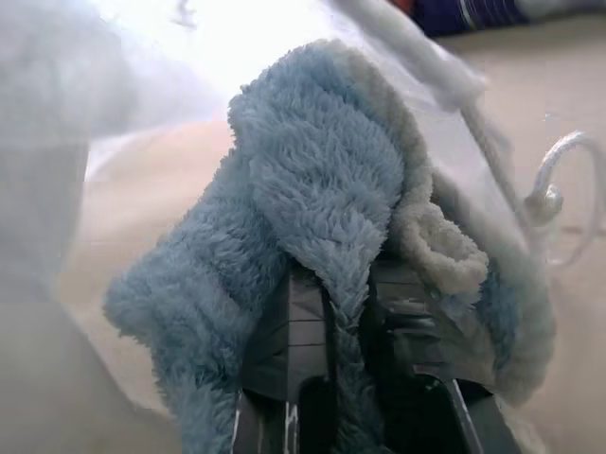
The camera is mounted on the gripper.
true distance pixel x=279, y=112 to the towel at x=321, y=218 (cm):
2.7
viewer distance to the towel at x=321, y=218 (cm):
7.4
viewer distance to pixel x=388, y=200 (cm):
8.1
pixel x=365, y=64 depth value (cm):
8.6
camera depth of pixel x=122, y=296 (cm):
7.7
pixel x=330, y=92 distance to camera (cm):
8.4
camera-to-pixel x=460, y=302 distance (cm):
8.6
